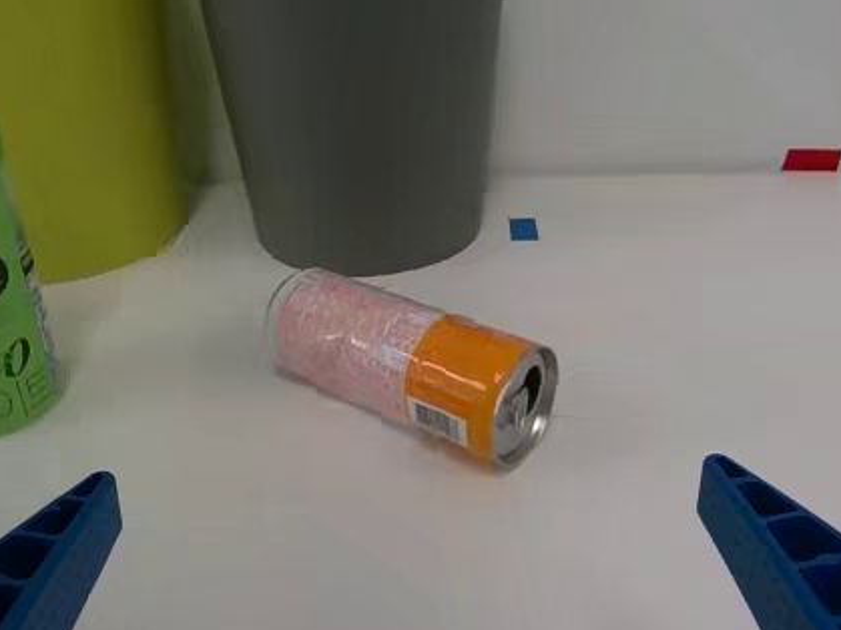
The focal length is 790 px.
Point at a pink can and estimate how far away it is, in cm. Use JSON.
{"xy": [414, 372], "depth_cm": 32.4}
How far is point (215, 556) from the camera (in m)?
0.29
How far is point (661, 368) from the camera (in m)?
0.39
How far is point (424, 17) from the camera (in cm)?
41.9
